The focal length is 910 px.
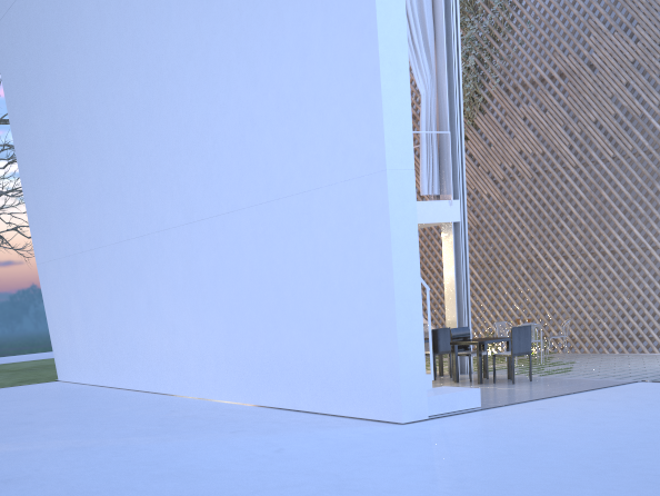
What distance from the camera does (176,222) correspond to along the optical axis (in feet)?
26.9

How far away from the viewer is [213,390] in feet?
25.9

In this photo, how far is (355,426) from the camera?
5657 millimetres

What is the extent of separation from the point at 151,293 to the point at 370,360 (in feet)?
11.8

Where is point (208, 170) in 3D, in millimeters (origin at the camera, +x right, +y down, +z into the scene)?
(-899, -516, 7585)

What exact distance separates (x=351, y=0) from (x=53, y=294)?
22.8 feet

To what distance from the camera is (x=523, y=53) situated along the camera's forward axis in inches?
392

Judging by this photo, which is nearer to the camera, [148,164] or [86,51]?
[148,164]

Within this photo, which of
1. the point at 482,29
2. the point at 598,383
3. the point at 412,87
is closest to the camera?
the point at 598,383

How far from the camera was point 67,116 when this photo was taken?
10.3 meters

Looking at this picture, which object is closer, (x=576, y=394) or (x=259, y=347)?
(x=576, y=394)

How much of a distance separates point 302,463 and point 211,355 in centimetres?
344

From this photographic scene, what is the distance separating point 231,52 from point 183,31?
775mm

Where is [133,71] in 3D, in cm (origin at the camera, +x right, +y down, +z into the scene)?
(-159, -131, 864)

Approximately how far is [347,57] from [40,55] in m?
5.77

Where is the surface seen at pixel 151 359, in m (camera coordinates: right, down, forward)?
(-1.71, 1.01, 9.08)

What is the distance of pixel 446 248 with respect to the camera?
8279 millimetres

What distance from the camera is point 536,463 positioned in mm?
4010

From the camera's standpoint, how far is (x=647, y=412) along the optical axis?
520 centimetres

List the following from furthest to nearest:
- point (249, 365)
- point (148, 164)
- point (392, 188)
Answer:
point (148, 164) → point (249, 365) → point (392, 188)

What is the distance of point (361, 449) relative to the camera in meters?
4.78

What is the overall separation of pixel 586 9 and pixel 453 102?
6.19 feet

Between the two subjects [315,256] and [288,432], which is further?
[315,256]
